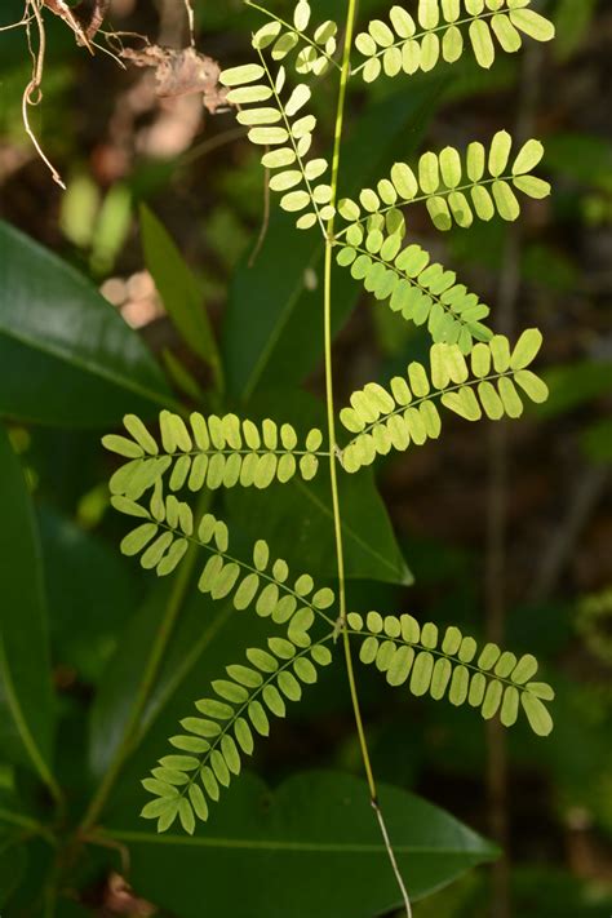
Which lies at the greater depth: the brown dried leaf at (181, 72) or the green stem at (143, 686)? the green stem
Quick check: the brown dried leaf at (181, 72) wider than 0.03 m? (yes/no) no
What width must the gripper clear to close on the green stem at (143, 686)? 0.003 m
